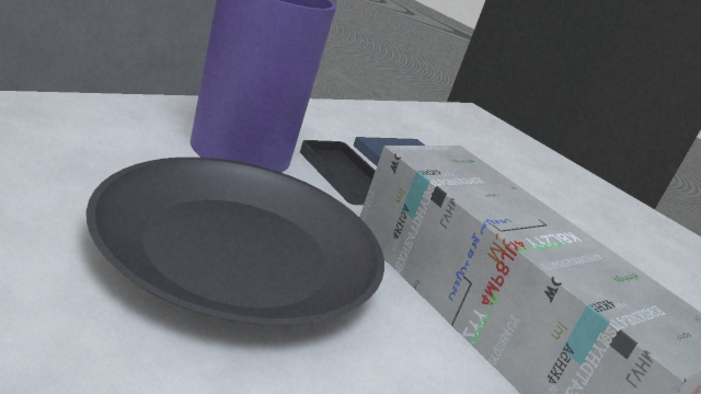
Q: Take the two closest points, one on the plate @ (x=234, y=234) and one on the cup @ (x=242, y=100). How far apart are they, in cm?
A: 2
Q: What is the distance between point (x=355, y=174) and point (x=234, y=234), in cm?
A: 17
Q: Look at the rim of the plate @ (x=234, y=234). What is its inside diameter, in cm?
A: 17
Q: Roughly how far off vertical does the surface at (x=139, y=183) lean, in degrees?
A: 59
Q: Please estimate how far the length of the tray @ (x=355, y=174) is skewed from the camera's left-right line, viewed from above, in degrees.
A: 58
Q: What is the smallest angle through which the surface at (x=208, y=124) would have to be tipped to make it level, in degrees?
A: 89
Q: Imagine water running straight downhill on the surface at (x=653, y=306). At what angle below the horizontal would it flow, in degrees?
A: 0
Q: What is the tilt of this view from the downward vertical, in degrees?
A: 65
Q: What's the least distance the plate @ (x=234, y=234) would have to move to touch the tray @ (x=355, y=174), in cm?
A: 4
